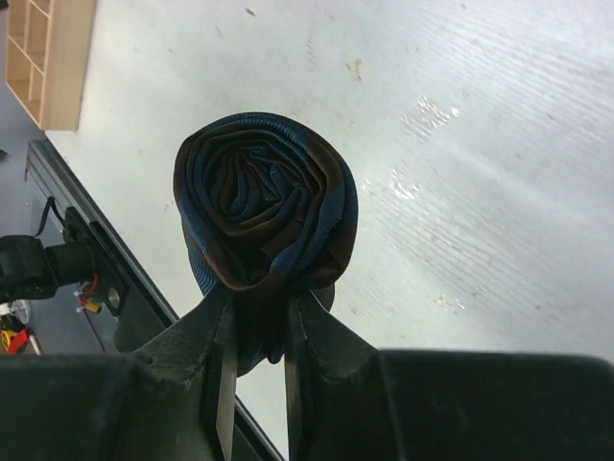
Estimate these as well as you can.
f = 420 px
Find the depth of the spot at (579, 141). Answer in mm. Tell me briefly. The spot at (579, 141) sits 238 millimeters from the camera.
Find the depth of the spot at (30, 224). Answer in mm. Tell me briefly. The spot at (30, 224) sits 796 millimeters from the camera.
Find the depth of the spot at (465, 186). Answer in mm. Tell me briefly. The spot at (465, 186) sits 278 millimeters from the camera.
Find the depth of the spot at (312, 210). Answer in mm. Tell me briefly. The spot at (312, 210) sits 137 millimeters from the camera.
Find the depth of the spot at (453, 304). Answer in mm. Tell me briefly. The spot at (453, 304) sits 294 millimeters from the camera.
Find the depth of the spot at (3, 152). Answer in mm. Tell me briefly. The spot at (3, 152) sits 211 millimeters from the camera.
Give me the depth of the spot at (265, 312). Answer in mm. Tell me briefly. The range from the camera to the spot at (265, 312) is 129 millimeters.
